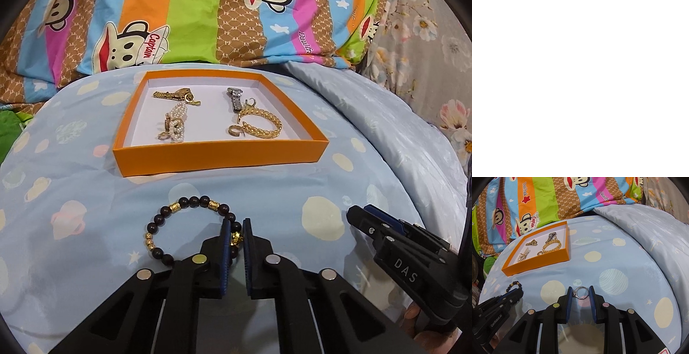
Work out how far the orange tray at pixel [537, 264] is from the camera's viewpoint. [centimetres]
Looking through the camera, the orange tray at pixel [537, 264] is about 17.0 centimetres away.
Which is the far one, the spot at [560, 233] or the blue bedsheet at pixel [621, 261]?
Out of the spot at [560, 233] and the blue bedsheet at pixel [621, 261], the one further from the camera is the spot at [560, 233].
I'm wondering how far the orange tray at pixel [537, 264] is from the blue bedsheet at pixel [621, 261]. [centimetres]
Going straight from the blue bedsheet at pixel [621, 261] to the orange tray at pixel [537, 264] covers 17.9 centimetres.
